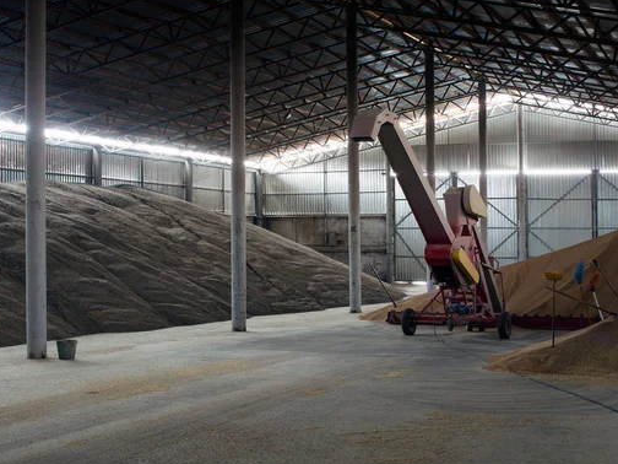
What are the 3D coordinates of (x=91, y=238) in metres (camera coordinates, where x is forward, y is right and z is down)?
(23.26, -6.76, 0.21)

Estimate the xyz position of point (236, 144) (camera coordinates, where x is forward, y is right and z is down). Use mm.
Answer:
(19957, -1949, -2343)

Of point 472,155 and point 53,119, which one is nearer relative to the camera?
point 53,119

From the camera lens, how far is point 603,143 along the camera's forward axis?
4338 centimetres

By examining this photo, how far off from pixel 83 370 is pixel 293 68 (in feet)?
72.5

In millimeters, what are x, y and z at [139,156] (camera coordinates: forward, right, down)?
(43440, -9859, -4379)

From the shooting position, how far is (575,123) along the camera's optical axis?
4391 cm

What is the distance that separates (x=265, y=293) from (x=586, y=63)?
15.2 m

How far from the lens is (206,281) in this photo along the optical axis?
81.5 feet

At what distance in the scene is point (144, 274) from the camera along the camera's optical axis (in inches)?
891

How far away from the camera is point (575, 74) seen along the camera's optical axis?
2730cm

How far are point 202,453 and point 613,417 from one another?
443 cm

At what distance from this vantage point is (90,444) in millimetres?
7326

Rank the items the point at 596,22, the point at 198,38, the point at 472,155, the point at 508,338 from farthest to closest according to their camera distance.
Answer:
the point at 472,155 → the point at 198,38 → the point at 596,22 → the point at 508,338

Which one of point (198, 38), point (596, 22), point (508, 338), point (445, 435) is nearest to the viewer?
point (445, 435)

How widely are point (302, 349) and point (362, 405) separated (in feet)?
21.2

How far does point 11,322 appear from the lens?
16.8 meters

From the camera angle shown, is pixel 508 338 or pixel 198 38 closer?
pixel 508 338

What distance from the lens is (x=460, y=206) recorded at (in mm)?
16796

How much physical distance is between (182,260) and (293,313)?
428 centimetres

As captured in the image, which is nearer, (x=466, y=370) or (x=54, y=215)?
(x=466, y=370)

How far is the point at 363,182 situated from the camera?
4818cm

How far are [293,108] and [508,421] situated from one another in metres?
30.7
